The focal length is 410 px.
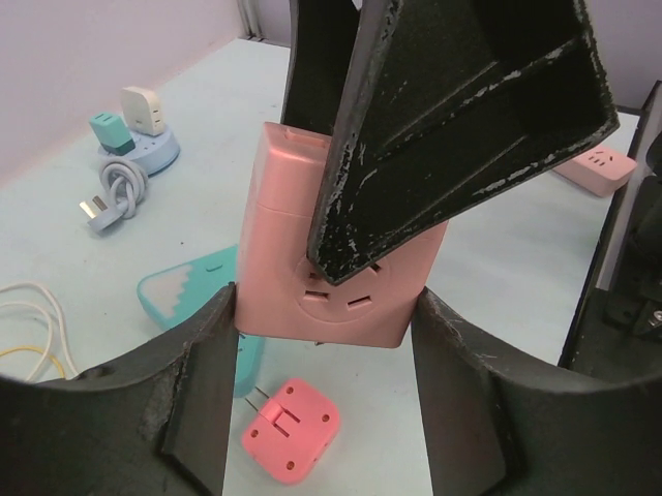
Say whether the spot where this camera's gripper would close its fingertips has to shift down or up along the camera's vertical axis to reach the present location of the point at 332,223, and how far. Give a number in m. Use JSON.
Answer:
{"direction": "up", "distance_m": 0.025}

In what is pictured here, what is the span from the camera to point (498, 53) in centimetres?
9.3

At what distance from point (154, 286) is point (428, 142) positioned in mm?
318

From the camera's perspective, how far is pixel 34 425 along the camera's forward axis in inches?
1.88

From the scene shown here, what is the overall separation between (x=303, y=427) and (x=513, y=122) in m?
0.262

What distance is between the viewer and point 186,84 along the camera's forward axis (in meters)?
0.701

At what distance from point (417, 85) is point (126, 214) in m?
0.473

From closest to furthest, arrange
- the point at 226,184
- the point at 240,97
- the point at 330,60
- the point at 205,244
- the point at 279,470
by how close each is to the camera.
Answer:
the point at 330,60 < the point at 279,470 < the point at 205,244 < the point at 226,184 < the point at 240,97

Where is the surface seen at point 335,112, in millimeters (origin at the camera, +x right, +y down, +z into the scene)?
(0, -62, 180)

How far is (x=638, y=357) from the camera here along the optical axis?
0.313 metres

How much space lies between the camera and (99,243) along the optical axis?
18.38 inches

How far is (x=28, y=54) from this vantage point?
1.793 ft

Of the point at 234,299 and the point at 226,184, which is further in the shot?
the point at 226,184

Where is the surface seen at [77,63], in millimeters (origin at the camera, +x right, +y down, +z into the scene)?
(-386, -281, 599)

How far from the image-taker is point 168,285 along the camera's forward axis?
1.165 ft

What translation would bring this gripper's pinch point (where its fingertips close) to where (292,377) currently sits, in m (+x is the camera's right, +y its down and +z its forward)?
(-0.032, 0.083, 0.171)

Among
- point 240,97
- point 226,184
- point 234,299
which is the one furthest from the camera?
point 240,97

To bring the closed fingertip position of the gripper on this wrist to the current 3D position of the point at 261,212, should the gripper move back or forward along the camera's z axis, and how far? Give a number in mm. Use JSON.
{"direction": "back", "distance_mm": 38}

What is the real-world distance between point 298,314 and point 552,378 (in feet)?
0.251

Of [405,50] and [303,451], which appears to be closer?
[405,50]

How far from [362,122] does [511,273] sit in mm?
331

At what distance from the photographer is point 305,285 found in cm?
12.3

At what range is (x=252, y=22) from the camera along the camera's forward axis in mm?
828

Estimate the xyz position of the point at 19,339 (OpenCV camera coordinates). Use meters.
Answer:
(-0.309, 0.087, 0.392)

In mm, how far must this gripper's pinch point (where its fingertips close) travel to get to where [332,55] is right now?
104

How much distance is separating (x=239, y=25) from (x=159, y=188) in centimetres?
48.6

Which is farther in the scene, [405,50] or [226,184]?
[226,184]
